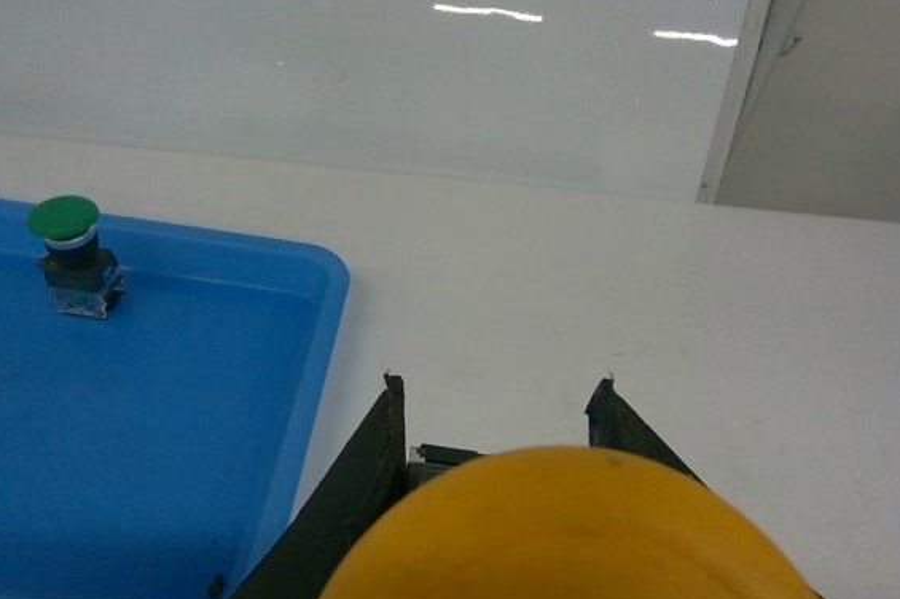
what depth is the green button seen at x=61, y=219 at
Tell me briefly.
It's about 37.0 cm away.

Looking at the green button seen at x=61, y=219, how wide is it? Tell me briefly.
roughly 3.8 cm

